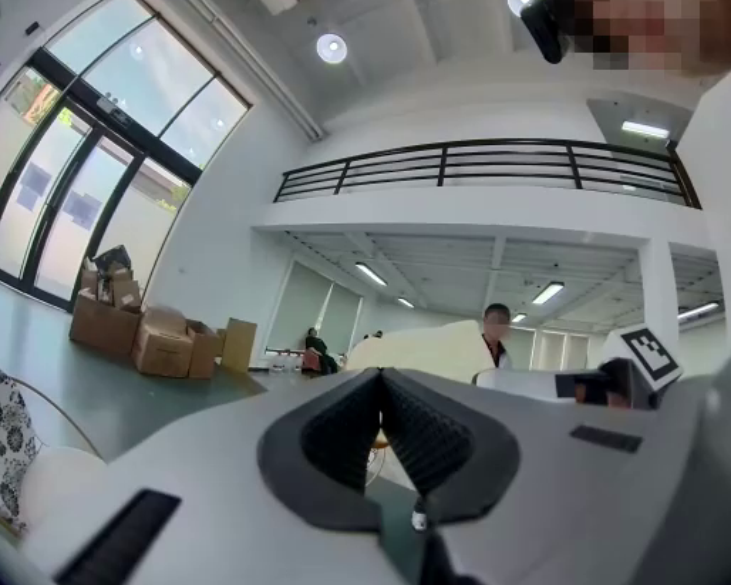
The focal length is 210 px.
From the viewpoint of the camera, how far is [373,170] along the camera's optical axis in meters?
2.792

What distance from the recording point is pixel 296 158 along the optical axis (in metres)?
3.922

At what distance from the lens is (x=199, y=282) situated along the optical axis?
2893 mm

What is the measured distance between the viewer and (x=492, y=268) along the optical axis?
265.4 centimetres

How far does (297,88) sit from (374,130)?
2.027 metres

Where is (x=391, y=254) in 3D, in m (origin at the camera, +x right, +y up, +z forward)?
(0.463, 0.673, 3.702)

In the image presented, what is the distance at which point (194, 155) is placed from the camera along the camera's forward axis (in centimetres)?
245.6

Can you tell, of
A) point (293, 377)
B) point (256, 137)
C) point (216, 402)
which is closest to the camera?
point (216, 402)

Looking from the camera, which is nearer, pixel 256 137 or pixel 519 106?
pixel 519 106

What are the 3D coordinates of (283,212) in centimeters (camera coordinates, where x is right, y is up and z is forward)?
(-128.9, 122.1, 308.5)

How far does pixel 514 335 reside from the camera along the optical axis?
5.977 meters

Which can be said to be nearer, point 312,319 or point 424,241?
point 424,241

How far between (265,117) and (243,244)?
2.492 meters

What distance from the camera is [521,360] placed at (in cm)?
570.7

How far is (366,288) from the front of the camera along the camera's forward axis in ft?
23.407

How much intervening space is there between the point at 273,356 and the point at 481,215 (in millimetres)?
4442

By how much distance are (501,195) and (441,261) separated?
68.24 inches

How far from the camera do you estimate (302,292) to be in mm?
5005

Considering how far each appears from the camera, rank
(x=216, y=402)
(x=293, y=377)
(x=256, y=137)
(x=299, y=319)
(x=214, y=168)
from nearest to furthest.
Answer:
(x=216, y=402), (x=214, y=168), (x=256, y=137), (x=293, y=377), (x=299, y=319)

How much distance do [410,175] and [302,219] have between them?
1.591 meters

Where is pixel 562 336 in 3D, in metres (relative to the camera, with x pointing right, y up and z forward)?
(6.036, -1.557, 5.227)

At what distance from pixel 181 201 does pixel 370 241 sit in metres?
3.067
